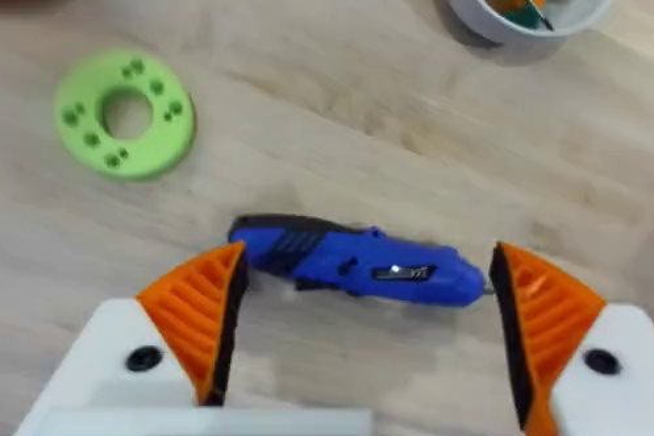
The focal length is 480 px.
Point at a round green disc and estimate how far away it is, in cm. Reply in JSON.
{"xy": [121, 71], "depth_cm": 33.8}
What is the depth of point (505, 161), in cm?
43.8
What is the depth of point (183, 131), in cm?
34.7
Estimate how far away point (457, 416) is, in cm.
41.2
